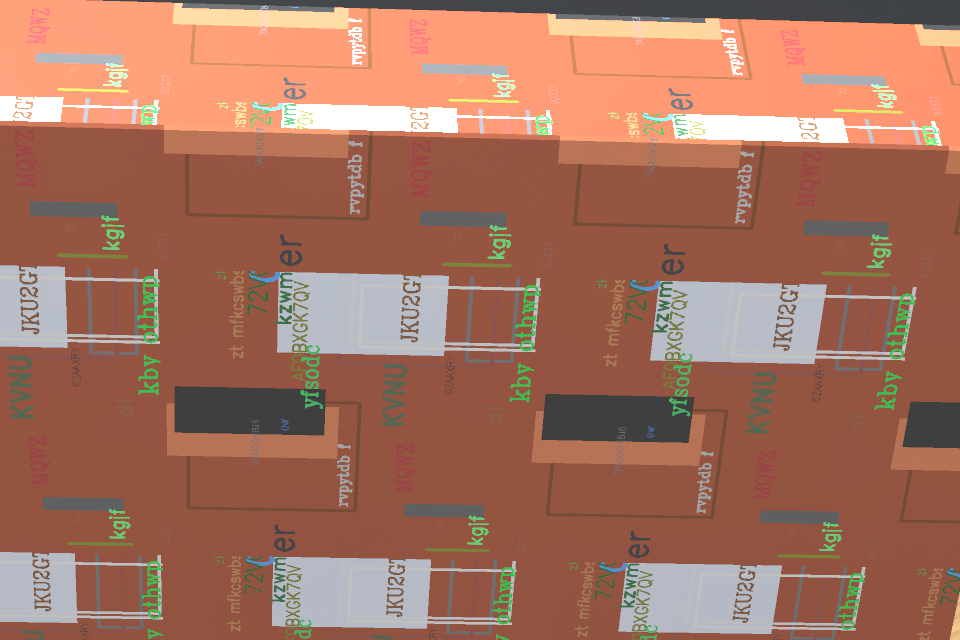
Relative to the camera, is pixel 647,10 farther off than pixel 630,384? yep
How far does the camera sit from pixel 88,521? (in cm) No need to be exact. 73 cm
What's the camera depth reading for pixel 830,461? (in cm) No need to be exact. 73 cm
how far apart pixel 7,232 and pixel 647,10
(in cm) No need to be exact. 219 cm
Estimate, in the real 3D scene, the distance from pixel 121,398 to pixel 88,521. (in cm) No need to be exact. 4 cm
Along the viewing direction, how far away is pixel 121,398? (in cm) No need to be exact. 71 cm
